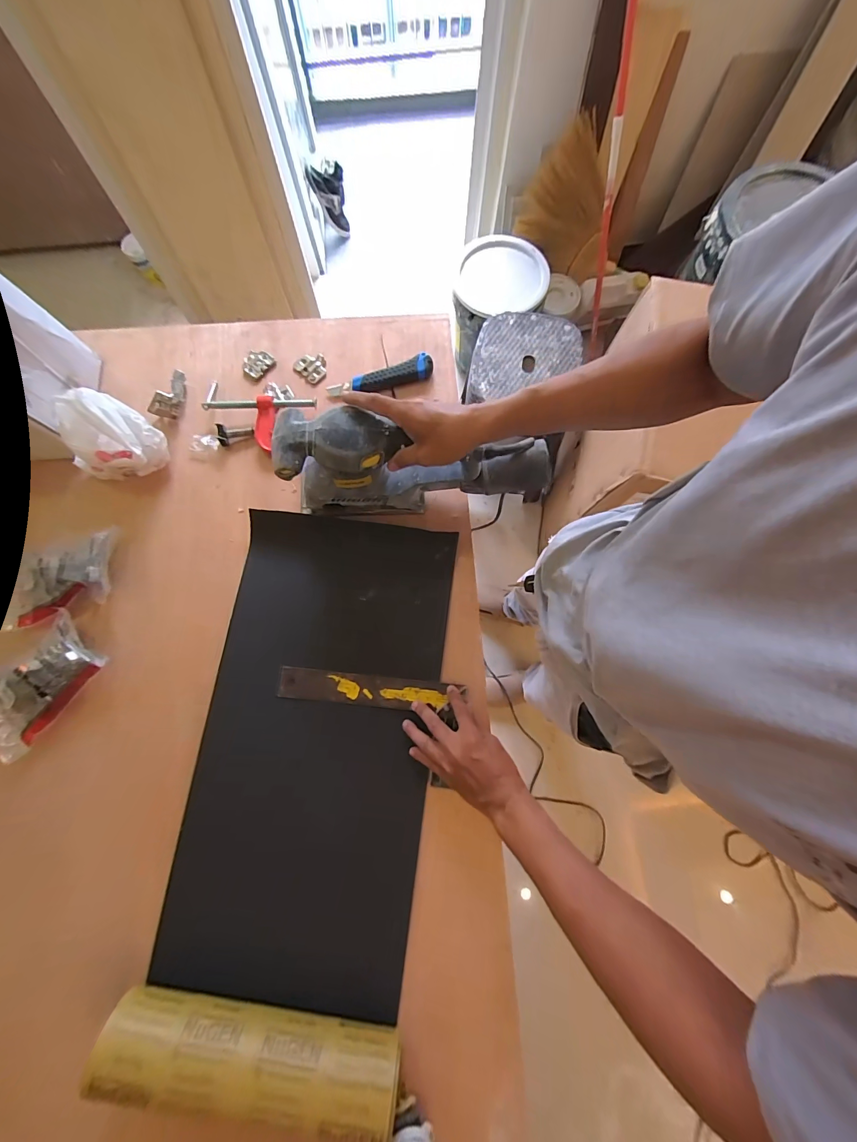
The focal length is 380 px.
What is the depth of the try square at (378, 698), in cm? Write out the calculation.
Edge pixels: (279, 675), (450, 707)
True span across the line of sight ≈ 23.3 cm
Apparent span = √((450 - 279)² + (707 - 675)²) = 174 px
Distance from the camera = focal length × true span / apparent span = 380 × 23.3 / 174 = 50.9 cm
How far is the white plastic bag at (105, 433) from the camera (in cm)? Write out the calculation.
Edge pixels: (55, 398), (166, 465)
True span across the line of sight ≈ 18.3 cm
Apparent span = √((166 - 55)² + (465 - 398)²) = 130 px
Distance from the camera = focal length × true span / apparent span = 380 × 18.3 / 130 = 53.5 cm
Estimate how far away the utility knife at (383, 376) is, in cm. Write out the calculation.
Edge pixels: (329, 395), (432, 358)
True span across the line of sight ≈ 17.6 cm
Apparent span = √((432 - 329)² + (395 - 358)²) = 109 px
Distance from the camera = focal length × true span / apparent span = 380 × 17.6 / 109 = 61.4 cm
